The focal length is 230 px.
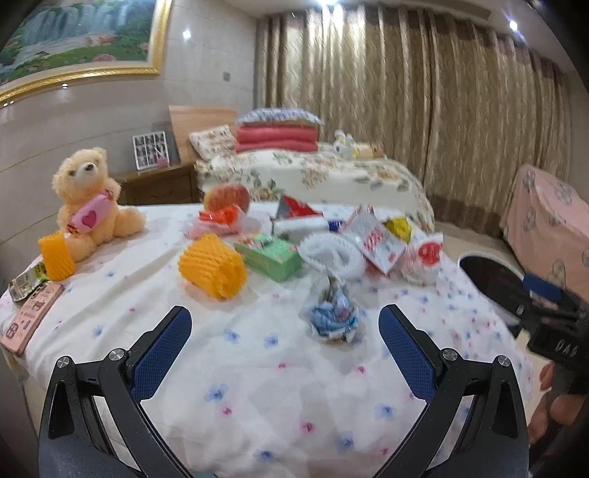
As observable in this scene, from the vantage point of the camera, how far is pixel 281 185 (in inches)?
46.62

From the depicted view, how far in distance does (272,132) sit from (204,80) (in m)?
0.957

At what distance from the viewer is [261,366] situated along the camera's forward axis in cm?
17.1

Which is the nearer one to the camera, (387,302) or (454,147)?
(387,302)

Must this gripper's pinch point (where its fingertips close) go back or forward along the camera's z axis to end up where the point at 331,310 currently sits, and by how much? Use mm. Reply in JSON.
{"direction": "forward", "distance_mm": 61}

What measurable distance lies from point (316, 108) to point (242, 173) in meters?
1.275

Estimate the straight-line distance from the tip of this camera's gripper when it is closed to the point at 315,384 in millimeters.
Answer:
86

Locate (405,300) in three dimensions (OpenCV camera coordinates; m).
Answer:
(0.148, 0.071, 0.241)

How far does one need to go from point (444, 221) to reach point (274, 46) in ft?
8.376

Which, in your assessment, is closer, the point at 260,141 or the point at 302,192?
the point at 302,192

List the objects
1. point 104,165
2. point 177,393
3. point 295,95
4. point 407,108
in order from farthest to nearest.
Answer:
1. point 295,95
2. point 407,108
3. point 104,165
4. point 177,393

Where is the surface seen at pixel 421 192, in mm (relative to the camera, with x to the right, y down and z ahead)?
(715, -259, 1003)

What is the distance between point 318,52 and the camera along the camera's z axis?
5.496 feet

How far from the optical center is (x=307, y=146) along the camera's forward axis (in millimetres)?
1430

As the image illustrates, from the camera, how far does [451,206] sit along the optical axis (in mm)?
1706

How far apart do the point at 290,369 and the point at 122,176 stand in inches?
56.19

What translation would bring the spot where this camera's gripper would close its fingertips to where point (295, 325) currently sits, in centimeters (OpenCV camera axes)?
(1.2, 4.8, 8.4)

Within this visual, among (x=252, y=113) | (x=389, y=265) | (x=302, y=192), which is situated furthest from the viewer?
(x=252, y=113)

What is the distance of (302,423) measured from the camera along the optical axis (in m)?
0.124

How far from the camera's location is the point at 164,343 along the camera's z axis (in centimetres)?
7.8

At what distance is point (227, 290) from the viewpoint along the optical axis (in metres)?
0.238

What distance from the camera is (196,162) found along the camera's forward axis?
1459 mm

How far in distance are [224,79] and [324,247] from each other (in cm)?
226.1

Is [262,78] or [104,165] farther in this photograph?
[262,78]

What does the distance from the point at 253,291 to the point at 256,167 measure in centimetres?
109.7

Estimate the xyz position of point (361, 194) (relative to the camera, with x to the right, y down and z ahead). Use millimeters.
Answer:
(363, -223, 1002)

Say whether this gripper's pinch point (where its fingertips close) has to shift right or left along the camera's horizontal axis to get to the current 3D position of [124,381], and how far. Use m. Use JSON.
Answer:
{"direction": "left", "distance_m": 0.050}
